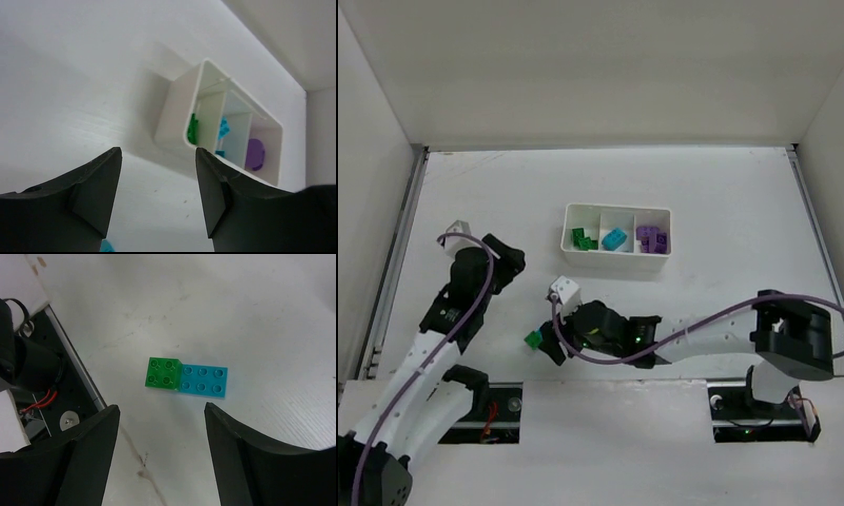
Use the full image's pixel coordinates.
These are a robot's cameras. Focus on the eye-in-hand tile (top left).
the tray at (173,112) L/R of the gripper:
right
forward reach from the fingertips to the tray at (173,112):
13.7 cm
